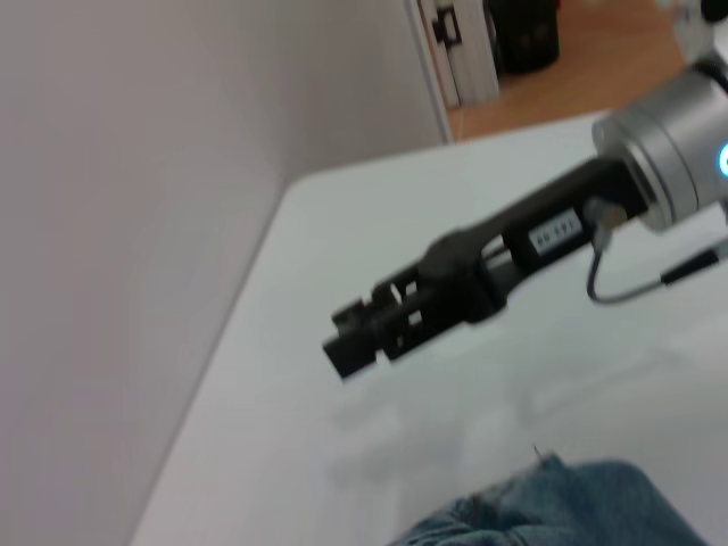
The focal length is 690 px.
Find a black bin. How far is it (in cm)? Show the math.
Location: (527, 29)
Endpoints: (497, 37), (558, 33)
Apparent size = √((558 − 497)² + (37 − 33)²) = 61 px
Actual size ≈ 20.2 cm
Distance from the camera = focal length × actual size ÷ apparent size = 690 × 20.2 ÷ 61 = 228.5 cm
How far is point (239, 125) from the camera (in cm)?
61.6
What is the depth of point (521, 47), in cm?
233.9
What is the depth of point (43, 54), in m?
0.406
